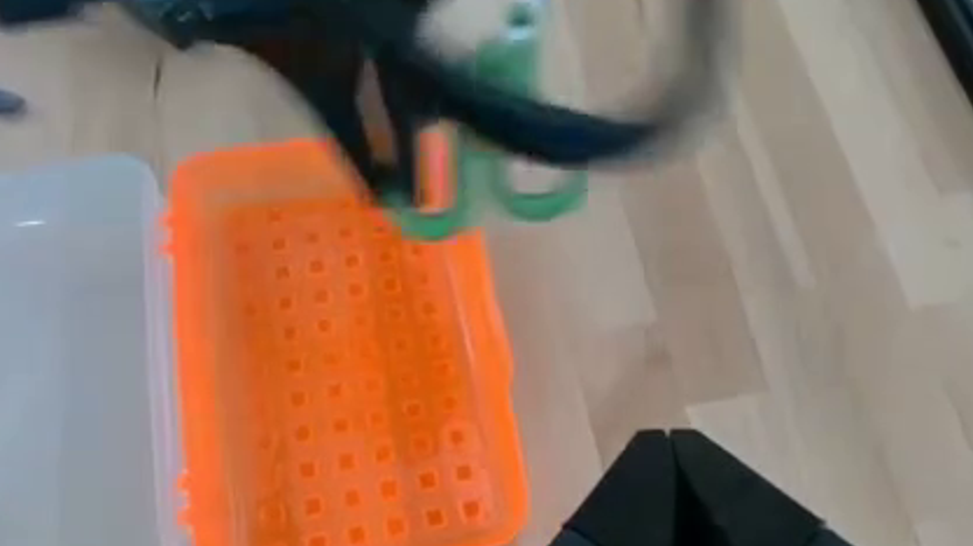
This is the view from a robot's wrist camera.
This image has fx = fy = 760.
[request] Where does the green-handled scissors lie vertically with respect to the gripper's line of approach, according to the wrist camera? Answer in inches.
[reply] 0.8 up
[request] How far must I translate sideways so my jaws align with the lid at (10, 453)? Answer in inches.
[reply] 10.4 to the left
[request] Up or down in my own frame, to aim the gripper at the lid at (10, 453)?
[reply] down
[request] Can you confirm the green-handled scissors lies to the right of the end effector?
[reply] No
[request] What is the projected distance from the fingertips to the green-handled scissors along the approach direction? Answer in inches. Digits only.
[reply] 7.1
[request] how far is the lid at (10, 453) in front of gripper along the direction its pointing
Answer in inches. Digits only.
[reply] 7.7
